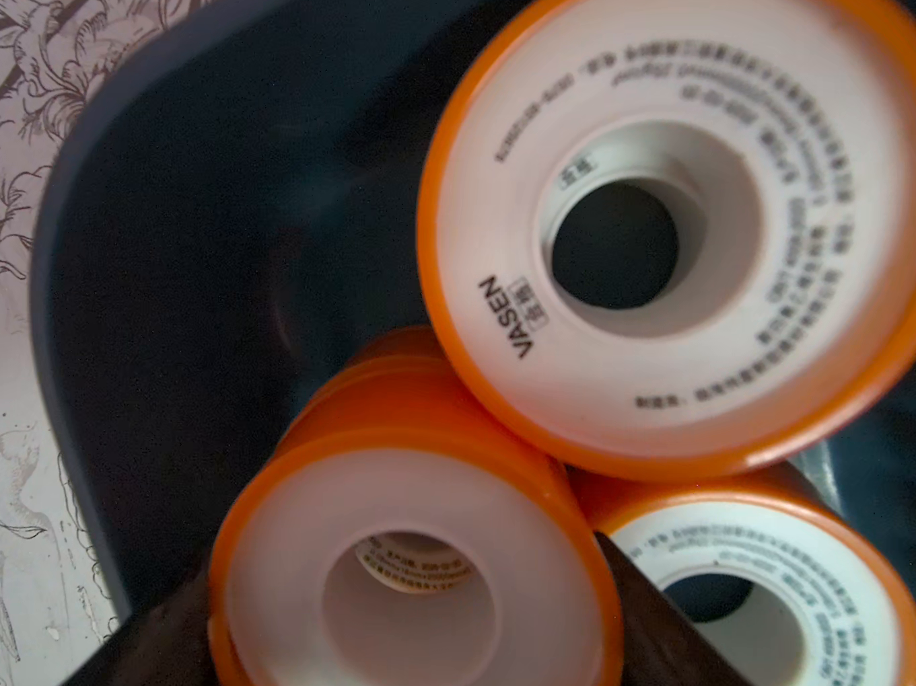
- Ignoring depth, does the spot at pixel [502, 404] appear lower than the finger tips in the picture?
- No
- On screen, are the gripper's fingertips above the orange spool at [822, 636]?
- Yes
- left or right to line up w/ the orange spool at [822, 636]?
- Right!
